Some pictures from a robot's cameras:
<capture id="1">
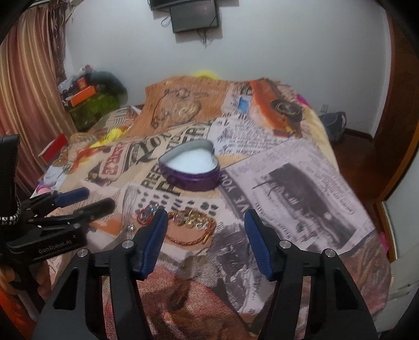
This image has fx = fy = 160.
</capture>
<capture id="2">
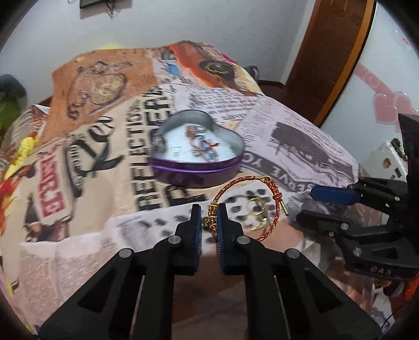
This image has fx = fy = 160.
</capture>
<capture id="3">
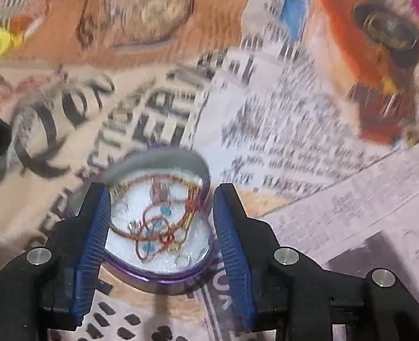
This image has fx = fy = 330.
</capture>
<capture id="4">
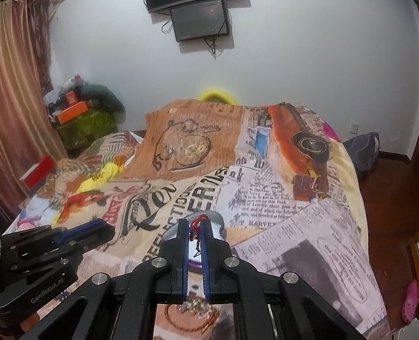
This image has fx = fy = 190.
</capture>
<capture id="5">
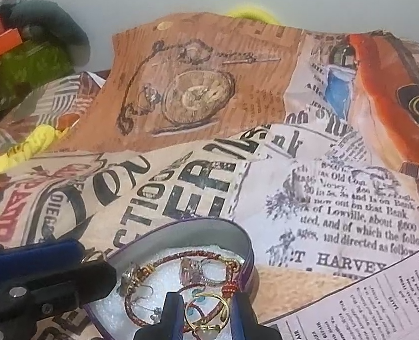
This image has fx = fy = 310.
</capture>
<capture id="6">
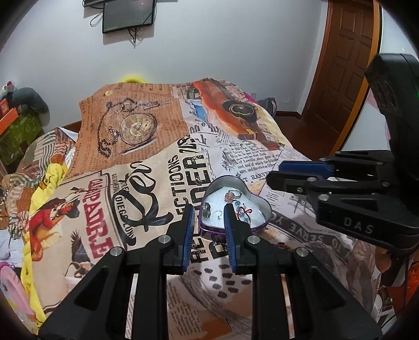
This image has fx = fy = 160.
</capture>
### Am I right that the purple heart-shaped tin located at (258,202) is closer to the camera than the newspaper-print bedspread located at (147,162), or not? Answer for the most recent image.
Yes

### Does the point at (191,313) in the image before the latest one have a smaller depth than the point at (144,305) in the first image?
No

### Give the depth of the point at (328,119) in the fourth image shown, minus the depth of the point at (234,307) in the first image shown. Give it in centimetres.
117cm

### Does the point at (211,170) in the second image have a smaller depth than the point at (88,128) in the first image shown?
Yes

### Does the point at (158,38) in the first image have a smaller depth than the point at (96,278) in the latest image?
No

